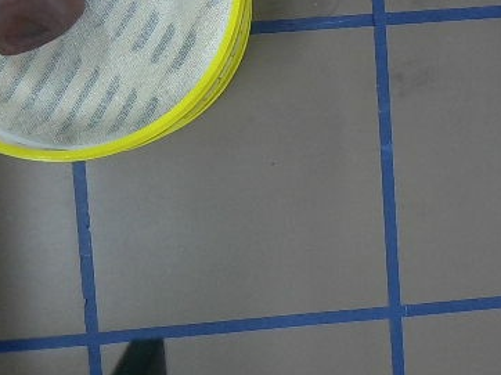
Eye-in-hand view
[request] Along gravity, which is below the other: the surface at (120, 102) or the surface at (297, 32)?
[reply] The surface at (297, 32).
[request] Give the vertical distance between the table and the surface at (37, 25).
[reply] 11.8cm.
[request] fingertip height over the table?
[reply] 35.2cm.
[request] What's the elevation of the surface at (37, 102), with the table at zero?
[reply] 8.6cm.
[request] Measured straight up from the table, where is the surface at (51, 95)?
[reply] 8.6cm.
